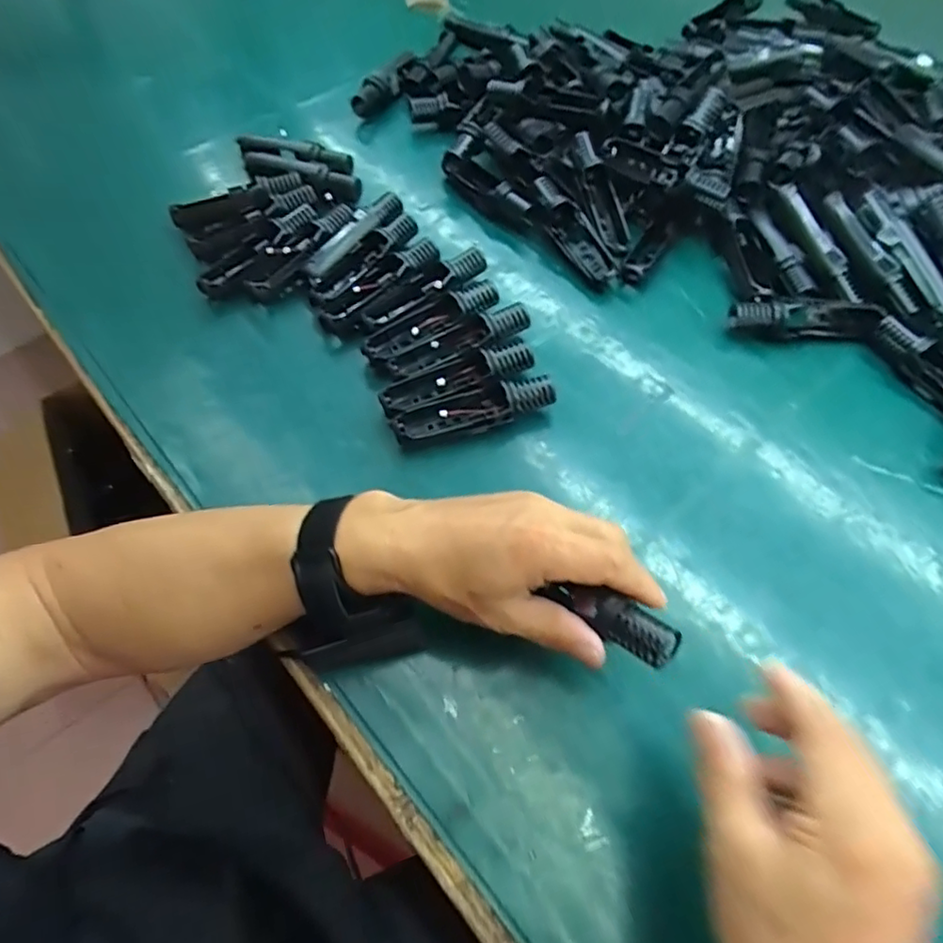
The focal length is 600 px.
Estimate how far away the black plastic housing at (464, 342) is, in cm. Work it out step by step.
Edge pixels: (388, 369), (527, 312)
Real span ≈ 12.0 cm
Apparent span = √((527 − 388)² + (369 − 312)²) = 150 px
Distance = focal length × real span / apparent span = 600 × 12.0 / 150 = 48.0 cm
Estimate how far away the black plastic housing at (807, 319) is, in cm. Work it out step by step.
Edge pixels: (728, 316), (885, 315)
Real span ≈ 13.0 cm
Apparent span = √((885 − 728)² + (316 − 315)²) = 157 px
Distance = focal length × real span / apparent span = 600 × 13.0 / 157 = 49.7 cm
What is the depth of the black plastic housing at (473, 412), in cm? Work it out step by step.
Edge pixels: (396, 439), (552, 383)
Real span ≈ 12.4 cm
Apparent span = √((552 − 396)² + (439 − 383)²) = 166 px
Distance = focal length × real span / apparent span = 600 × 12.4 / 166 = 44.8 cm
